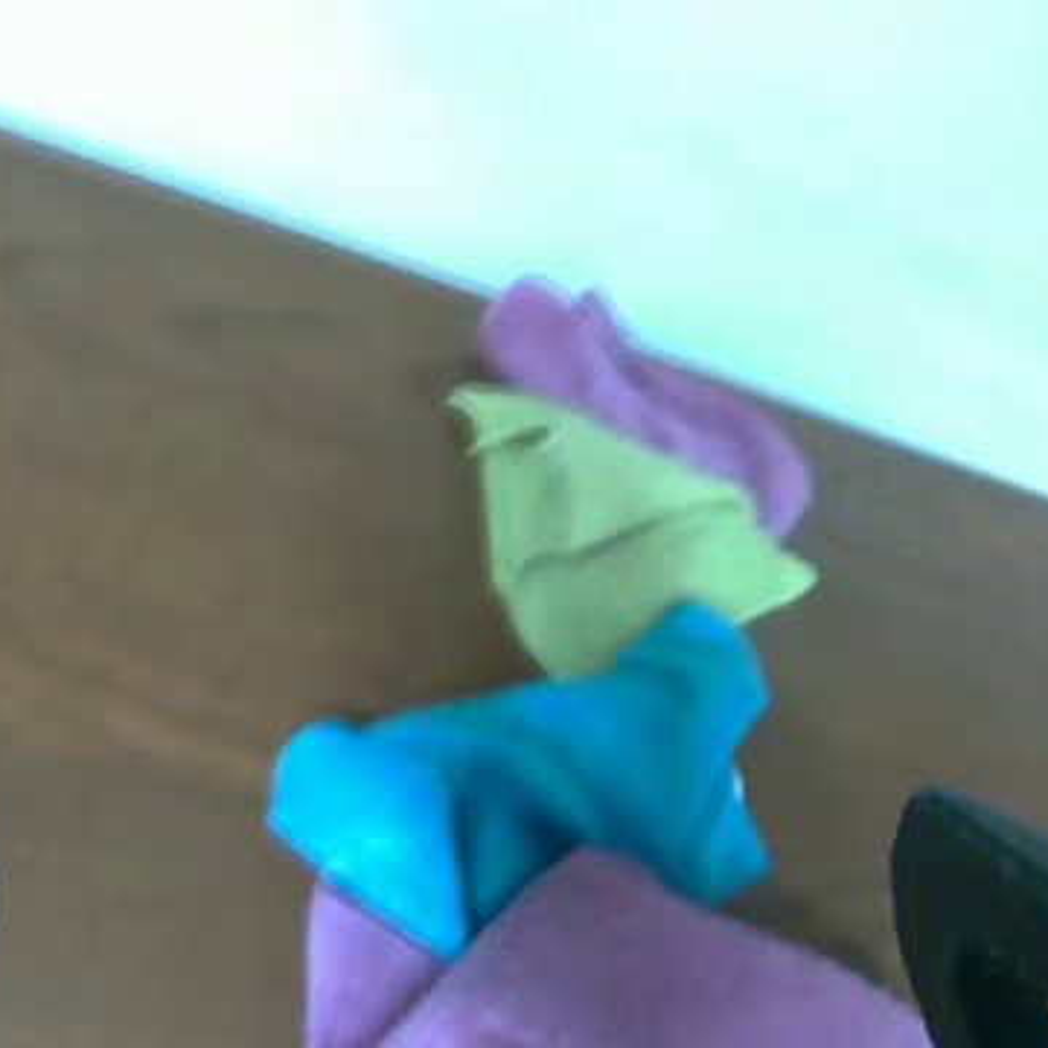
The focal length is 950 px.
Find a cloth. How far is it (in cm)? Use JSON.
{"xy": [563, 350], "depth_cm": 54.6}
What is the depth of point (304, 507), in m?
0.488
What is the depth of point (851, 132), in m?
0.500
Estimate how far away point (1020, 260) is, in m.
0.539
